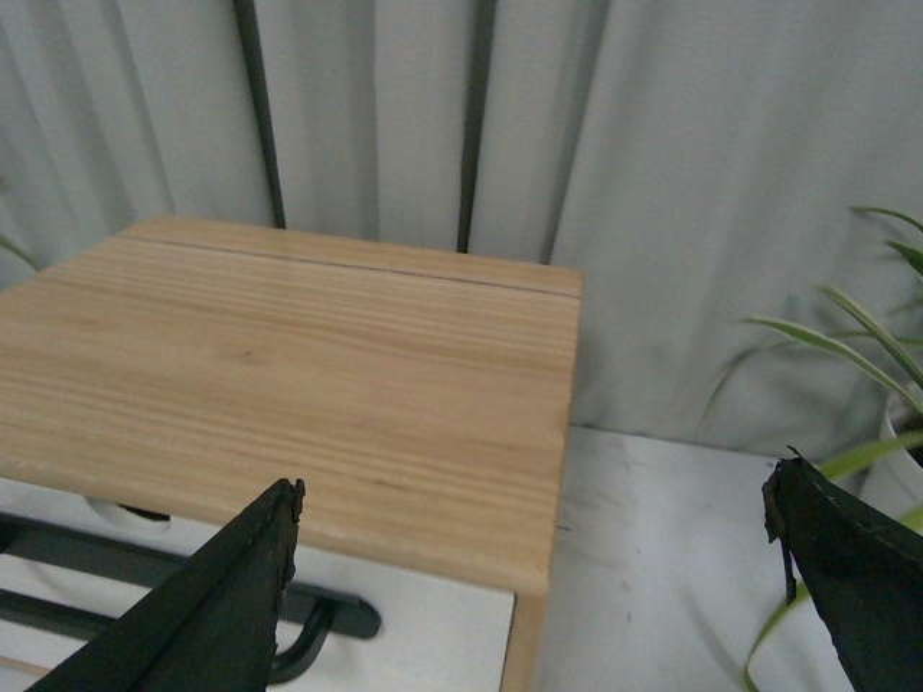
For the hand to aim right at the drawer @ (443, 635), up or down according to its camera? Down
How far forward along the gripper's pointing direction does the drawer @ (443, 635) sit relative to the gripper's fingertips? 0.068 meters
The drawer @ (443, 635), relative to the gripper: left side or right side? Left
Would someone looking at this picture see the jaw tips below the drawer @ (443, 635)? No
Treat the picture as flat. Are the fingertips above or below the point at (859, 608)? Above
